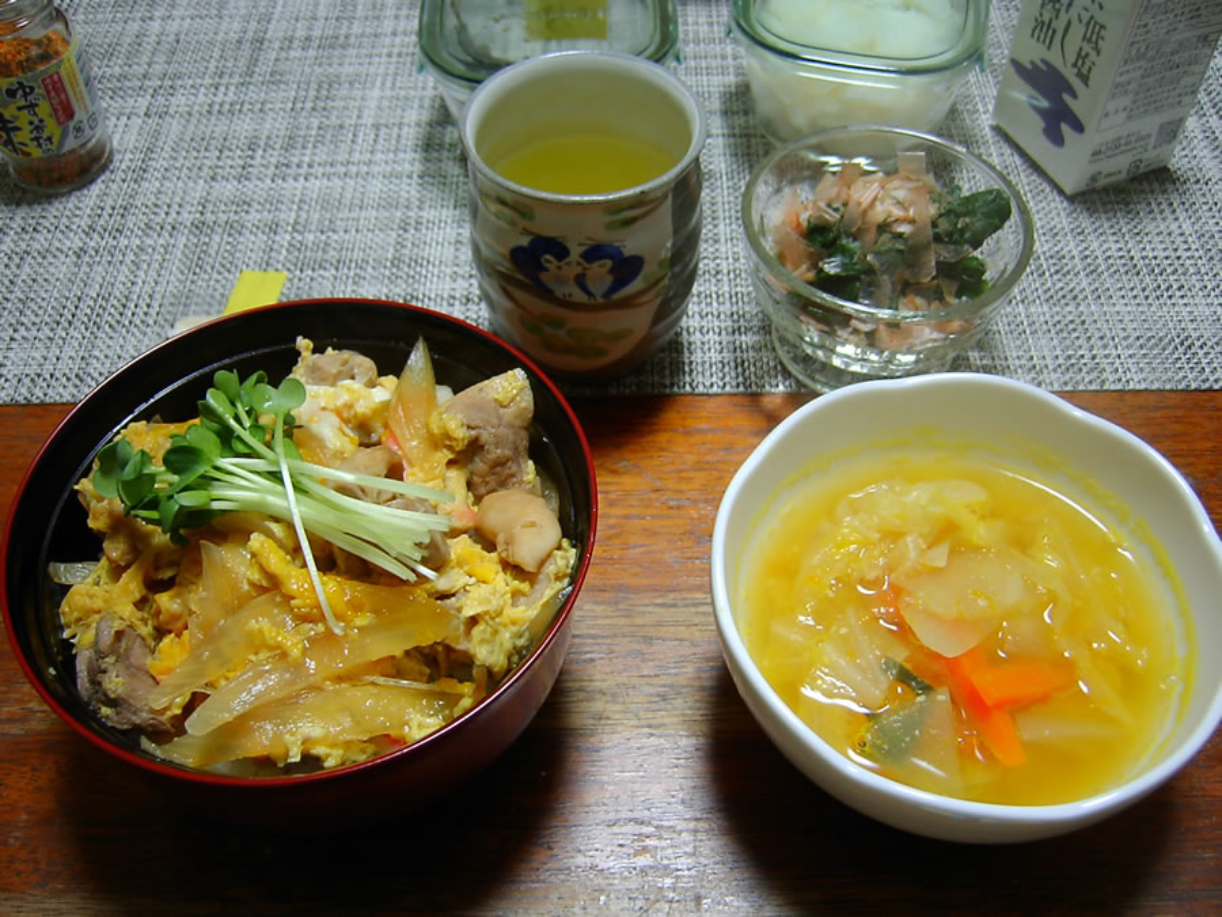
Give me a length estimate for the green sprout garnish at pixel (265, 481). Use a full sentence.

Taking its longest dimension, the green sprout garnish at pixel (265, 481) measures about 8.3 cm.

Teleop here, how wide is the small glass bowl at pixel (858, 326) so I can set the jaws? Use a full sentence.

The true width of the small glass bowl at pixel (858, 326) is 8.6 cm.

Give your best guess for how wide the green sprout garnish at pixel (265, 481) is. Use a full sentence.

In reality, the green sprout garnish at pixel (265, 481) is 3.3 cm wide.

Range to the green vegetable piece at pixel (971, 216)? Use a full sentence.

The green vegetable piece at pixel (971, 216) lies at roughly 44.1 cm from the camera.

